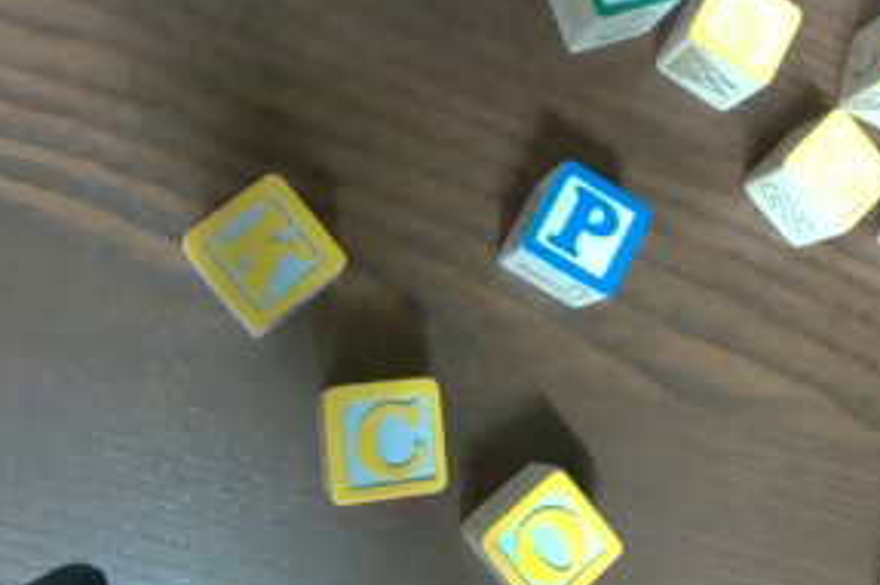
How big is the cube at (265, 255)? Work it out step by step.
Real size ≈ 3.1 cm
Endpoints: (227, 206), (302, 302)
Size in pixels = √((302 - 227)² + (302 - 206)²) = 122 px
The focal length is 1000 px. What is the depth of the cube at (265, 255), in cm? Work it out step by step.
Depth = focal length × real size / size in pixels = 1000 × 3.1 / 122 = 25.4 cm
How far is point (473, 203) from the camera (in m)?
0.304
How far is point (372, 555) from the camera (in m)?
0.281
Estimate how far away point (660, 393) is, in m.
0.314
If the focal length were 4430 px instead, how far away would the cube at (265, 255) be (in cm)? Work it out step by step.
Depth = focal length × real size / size in pixels = 4430 × 3.1 / 122 = 112.6 cm
